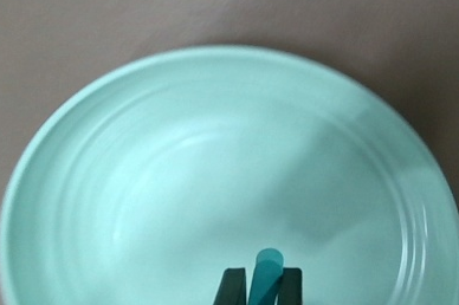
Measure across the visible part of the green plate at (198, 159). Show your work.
True size ≈ 18.2 cm
Opposite edges: (2, 207), (450, 196)
Size in the image = √((450 - 2)² + (207 - 196)²) = 448 px
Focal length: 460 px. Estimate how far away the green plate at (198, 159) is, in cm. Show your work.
Distance from the camera = focal length · true size / size in the image = 460 · 18.2 / 448 = 18.7 cm
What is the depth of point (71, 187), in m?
0.20
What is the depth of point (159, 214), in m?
0.21
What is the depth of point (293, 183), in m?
0.20
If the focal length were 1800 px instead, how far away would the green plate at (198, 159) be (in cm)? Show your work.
Distance from the camera = focal length · true size / size in the image = 1800 · 18.2 / 448 = 73.1 cm
